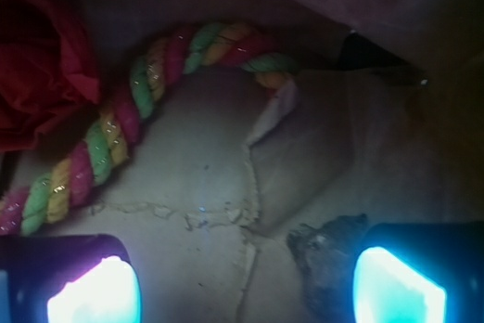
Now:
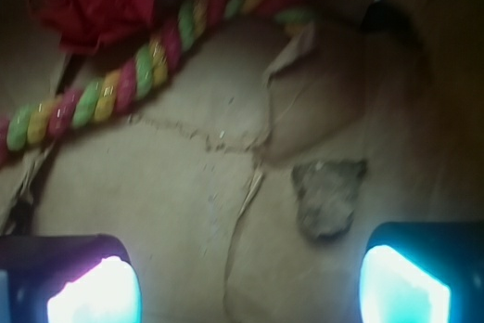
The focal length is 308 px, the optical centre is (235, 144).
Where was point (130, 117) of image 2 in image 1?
[91, 207]
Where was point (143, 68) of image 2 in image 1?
[97, 149]
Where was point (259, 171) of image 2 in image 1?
[251, 245]
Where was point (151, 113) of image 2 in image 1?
[116, 198]
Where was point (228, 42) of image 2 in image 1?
[192, 99]
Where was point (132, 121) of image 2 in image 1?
[94, 211]
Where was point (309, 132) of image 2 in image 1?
[300, 194]
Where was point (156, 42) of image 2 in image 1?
[108, 117]
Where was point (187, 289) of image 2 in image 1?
out of view
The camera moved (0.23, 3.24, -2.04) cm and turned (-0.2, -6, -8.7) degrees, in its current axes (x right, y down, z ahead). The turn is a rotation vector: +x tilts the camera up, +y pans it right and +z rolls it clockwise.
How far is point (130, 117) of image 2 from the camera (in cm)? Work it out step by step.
Match in image 1: (91, 207)
Lens distortion: small
Corrected for the turn = (91, 207) rotated by (0.2, 6, 8.7) degrees = (121, 184)
Parallax in y = 184 - 117 = 67 px
Pixels from centre = 184 - 144 = 40 px
Depth = (focal length * move down - pixels from centre * move ahead) / parallax = (308 * 3.24 - 40 * (-2.04)) / 67 = (997.92 - (-81.6)) / 67 = 1079.52 / 67 = 16.1 cm
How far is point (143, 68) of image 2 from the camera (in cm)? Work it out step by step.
Match in image 1: (97, 149)
Lens distortion: small
Corrected for the turn = (97, 149) rotated by (0.2, 6, 8.7) degrees = (135, 130)
Parallax in y = 130 - 68 = 62 px
Pixels from centre = 130 - 144 = -14 px
Depth = (focal length * move down - pixels from centre * move ahead) / parallax = (308 * 3.24 - (-14) * (-2.04)) / 62 = (997.92 - 28.56) / 62 = 969.36 / 62 = 15.6 cm
